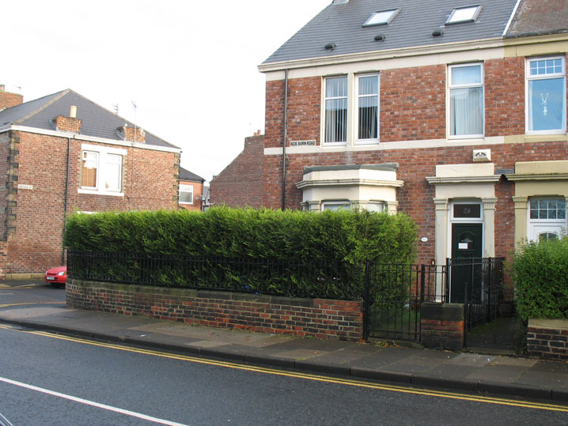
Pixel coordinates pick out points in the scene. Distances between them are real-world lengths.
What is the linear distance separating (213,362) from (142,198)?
2505 centimetres

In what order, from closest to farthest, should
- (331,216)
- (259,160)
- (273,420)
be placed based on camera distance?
1. (273,420)
2. (331,216)
3. (259,160)

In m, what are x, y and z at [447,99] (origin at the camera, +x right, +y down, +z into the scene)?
(4.61, -3.22, 16.26)

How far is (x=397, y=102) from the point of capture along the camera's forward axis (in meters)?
16.8

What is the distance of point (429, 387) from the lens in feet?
26.0

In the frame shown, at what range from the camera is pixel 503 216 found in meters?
15.2

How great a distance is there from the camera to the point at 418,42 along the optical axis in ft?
55.3

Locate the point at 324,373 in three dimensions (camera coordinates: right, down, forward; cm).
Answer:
(62, 244, 880)

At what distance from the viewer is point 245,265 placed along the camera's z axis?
1231cm

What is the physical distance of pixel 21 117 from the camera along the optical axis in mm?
30712

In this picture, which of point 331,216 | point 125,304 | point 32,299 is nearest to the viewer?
point 331,216

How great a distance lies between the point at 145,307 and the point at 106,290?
59.3 inches

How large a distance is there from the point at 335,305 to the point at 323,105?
8.70 m

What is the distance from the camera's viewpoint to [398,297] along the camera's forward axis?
11.1 meters

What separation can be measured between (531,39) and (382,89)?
13.8 feet

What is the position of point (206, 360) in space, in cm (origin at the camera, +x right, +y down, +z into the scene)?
(-129, 245, 970)

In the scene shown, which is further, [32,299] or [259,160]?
[259,160]

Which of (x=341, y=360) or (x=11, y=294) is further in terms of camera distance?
(x=11, y=294)

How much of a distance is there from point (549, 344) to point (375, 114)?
9.81 m

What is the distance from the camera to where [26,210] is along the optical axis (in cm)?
2884

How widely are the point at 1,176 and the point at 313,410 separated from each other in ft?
87.6

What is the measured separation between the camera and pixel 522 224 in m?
14.9

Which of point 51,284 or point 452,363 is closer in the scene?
point 452,363
